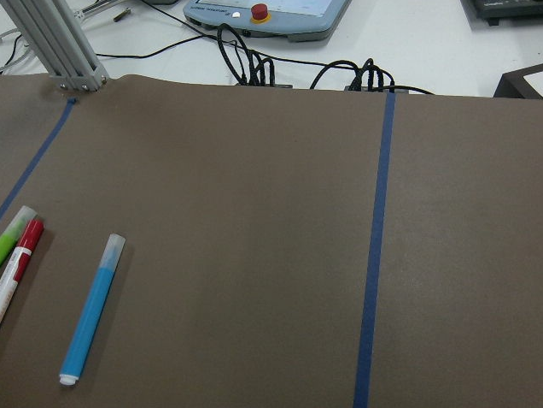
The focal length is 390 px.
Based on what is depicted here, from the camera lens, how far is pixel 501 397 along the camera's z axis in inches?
10.98

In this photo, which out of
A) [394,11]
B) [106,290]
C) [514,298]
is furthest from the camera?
[394,11]

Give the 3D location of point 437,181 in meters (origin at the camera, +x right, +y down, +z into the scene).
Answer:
(0.162, -0.022, 0.385)

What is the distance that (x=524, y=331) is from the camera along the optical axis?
0.301 meters

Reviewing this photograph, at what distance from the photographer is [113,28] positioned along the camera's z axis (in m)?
0.813

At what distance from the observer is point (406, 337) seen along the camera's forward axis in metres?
0.309

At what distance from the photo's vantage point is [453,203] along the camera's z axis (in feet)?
1.214

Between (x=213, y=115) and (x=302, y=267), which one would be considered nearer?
(x=302, y=267)

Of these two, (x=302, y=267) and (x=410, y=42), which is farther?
(x=410, y=42)

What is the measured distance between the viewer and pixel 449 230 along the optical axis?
35.5 centimetres

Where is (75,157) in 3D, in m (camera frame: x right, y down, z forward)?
(-0.232, -0.055, 0.466)

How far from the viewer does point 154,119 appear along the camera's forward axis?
485mm

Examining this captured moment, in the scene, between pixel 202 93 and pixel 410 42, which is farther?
pixel 410 42

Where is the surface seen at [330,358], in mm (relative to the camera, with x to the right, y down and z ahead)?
(46, 121, 308)

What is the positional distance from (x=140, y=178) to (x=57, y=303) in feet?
0.490

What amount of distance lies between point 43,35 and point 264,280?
39.0 centimetres

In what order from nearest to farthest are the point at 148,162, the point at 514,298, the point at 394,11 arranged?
the point at 514,298
the point at 148,162
the point at 394,11

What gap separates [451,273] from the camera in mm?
333

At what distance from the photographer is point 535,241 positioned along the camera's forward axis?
0.339 meters

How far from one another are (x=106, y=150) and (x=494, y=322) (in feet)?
1.418

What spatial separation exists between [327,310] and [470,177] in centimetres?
19.3

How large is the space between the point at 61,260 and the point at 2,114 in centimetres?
27.3

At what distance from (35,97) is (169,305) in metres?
0.382
